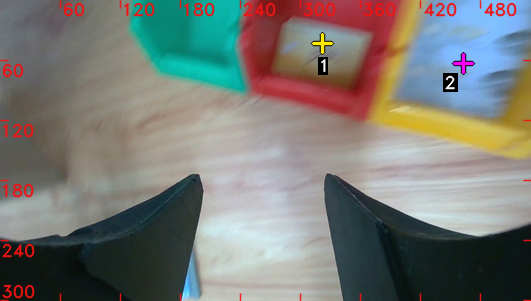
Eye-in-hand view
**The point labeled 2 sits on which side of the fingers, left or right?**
right

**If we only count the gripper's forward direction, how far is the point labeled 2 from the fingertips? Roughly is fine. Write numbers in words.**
one hundred twenty-eight millimetres

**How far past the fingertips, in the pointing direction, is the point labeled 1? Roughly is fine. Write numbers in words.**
one hundred seventy-seven millimetres

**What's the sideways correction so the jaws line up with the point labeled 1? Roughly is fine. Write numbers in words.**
right: sixty-seven millimetres

